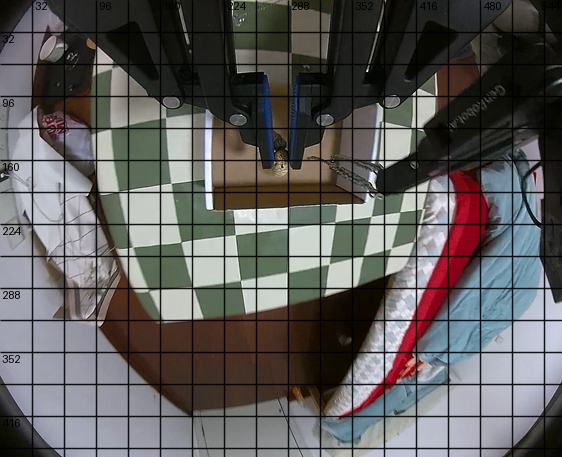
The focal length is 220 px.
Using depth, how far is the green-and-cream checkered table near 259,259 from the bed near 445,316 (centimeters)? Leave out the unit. 70.7
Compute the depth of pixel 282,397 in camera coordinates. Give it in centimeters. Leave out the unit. 158.9
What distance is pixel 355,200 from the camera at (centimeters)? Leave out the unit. 25.0
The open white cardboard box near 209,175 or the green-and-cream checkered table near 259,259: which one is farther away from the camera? green-and-cream checkered table
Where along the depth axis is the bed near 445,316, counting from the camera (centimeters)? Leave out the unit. 54.0
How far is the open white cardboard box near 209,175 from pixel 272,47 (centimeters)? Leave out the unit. 18.2
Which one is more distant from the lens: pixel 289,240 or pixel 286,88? pixel 289,240
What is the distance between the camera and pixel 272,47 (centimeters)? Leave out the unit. 20.8
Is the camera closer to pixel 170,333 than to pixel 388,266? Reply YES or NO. NO
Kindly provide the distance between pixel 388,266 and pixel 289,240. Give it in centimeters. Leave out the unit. 26.0
